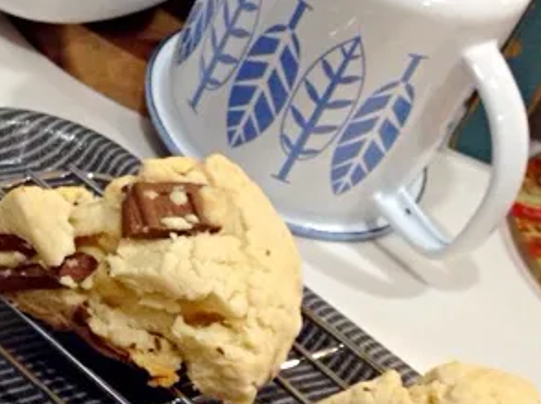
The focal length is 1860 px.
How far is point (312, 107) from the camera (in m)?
0.431
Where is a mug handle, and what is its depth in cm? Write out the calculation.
Location: (501, 163)
Edge pixels: (429, 251), (514, 78)
Span in pixels = sqrt((514 - 429)^2 + (251 - 78)^2) = 193 px
Actual span ≈ 4.4 cm
Depth = focal length * actual span / span in pixels = 1860 * 4.4 / 193 = 42.4 cm
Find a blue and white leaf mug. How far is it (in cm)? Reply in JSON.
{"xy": [353, 34], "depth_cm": 41.7}
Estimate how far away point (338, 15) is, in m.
0.415
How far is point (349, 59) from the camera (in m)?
0.422
